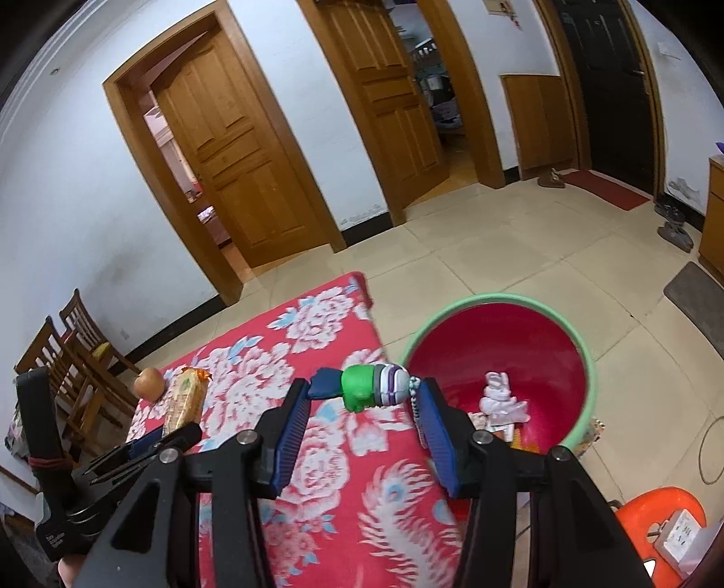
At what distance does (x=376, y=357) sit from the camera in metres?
0.324

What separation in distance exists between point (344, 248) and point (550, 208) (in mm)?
1427

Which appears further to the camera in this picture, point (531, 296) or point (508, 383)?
point (531, 296)

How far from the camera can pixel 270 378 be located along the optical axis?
0.365 metres

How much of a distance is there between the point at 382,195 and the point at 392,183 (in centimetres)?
10.8

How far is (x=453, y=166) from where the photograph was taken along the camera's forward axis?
2495 mm

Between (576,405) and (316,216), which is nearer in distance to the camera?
(576,405)

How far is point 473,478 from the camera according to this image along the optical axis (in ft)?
0.212

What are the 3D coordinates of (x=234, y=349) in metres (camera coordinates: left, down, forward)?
(0.228, 0.061, 0.453)

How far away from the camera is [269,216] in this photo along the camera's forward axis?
1925 mm

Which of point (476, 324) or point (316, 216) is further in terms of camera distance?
point (316, 216)

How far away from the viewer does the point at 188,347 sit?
173.2cm

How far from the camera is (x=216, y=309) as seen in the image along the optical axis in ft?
6.263

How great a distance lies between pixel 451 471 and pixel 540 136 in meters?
2.500

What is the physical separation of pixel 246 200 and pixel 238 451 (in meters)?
2.157

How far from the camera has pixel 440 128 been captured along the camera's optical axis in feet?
9.590

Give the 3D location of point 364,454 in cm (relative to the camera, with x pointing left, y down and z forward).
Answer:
(-0.1, 13.2, 23.9)

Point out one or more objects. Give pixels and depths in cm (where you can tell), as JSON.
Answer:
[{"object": "apple", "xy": [148, 383], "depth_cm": 40.5}, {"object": "packet", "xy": [186, 398], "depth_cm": 19.3}, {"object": "orange stool", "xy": [652, 511]}]
